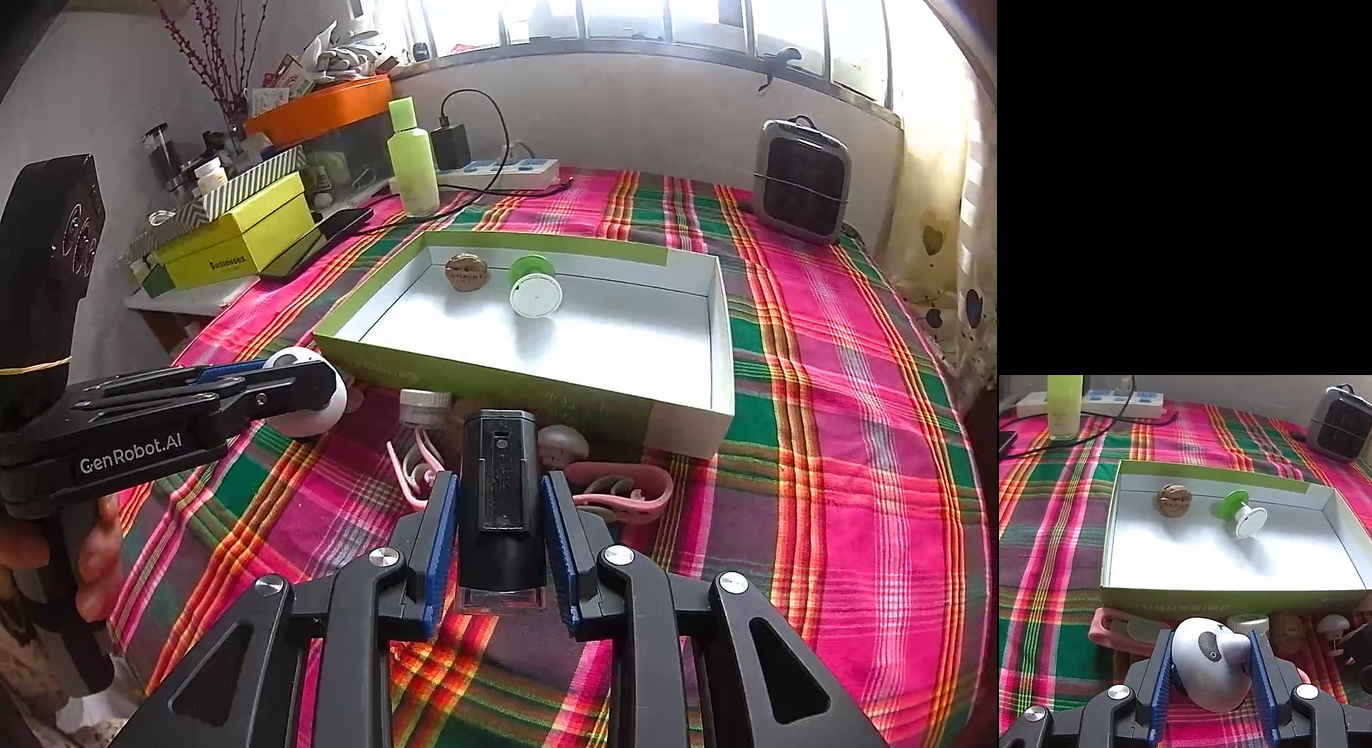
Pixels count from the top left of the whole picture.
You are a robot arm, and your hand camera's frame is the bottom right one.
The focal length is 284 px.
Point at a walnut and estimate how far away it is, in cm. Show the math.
Pixel: (1173, 500)
Opposite edges: (1156, 500), (1191, 500)
Size in the image = 1191 − 1156 = 35 px
Real size ≈ 3.1 cm
Distance = focal length × real size / size in the image = 284 × 3.1 / 35 = 25.2 cm
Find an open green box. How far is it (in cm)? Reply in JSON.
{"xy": [1248, 596], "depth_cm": 17.6}
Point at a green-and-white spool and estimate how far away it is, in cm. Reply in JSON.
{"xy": [1242, 517], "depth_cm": 23.3}
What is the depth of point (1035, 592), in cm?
17.5
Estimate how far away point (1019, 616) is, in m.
0.16
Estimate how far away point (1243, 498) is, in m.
0.25
